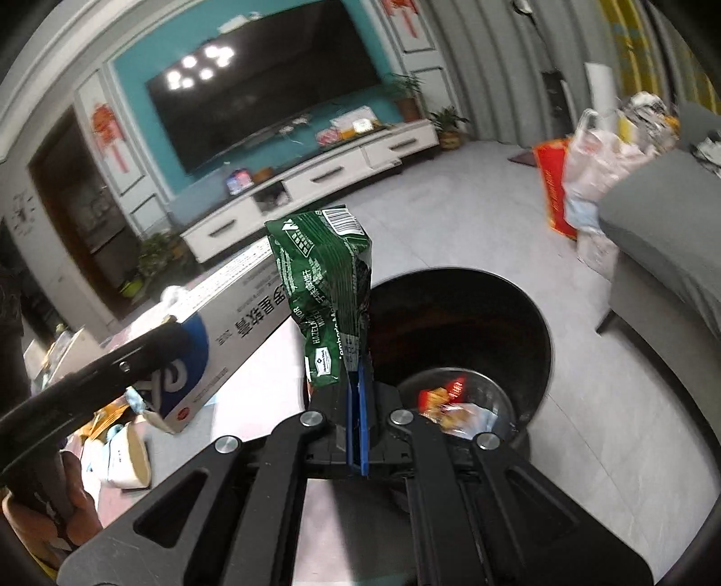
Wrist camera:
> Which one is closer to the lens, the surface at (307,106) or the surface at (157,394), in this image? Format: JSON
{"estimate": "surface at (157,394)"}
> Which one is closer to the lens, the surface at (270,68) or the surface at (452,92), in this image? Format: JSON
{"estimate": "surface at (270,68)"}
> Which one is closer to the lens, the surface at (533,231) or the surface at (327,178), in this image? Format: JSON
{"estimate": "surface at (533,231)"}
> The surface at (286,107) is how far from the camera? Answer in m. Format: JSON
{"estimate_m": 1.65}
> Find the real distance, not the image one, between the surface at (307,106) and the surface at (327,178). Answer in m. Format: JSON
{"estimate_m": 0.62}
